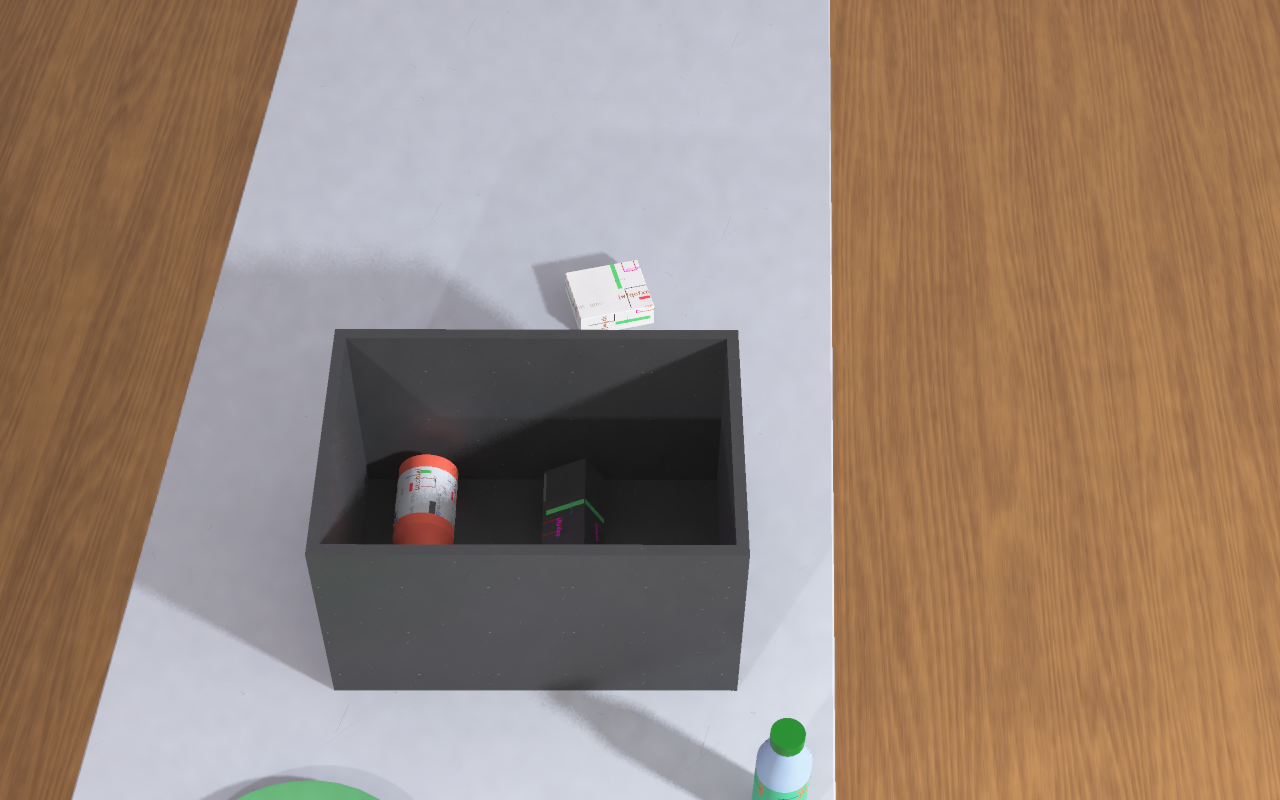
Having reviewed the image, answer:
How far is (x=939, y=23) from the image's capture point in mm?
3679

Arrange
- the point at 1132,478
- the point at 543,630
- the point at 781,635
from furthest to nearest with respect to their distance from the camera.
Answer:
the point at 1132,478 → the point at 781,635 → the point at 543,630

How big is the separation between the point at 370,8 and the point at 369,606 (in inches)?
40.62

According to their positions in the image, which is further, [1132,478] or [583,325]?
[1132,478]

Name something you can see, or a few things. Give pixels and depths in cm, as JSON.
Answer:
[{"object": "bottle", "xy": [783, 763], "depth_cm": 159.2}]

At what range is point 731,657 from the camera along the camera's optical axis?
1.734 m

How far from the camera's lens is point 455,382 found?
1817 millimetres

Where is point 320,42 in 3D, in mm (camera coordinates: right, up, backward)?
(-404, 452, -2384)

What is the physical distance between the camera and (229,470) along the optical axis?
194.2 cm

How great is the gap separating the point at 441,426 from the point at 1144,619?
135.2cm

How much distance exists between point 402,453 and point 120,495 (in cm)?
116.6

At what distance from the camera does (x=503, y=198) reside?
7.235 feet

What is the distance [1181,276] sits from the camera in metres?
3.244

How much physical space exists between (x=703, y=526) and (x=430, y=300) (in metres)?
0.431

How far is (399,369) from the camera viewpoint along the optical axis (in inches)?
70.94

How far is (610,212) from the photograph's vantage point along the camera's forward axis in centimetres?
219.2

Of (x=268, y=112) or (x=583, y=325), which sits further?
(x=268, y=112)

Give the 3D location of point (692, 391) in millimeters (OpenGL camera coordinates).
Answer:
(51, 8, -1829)
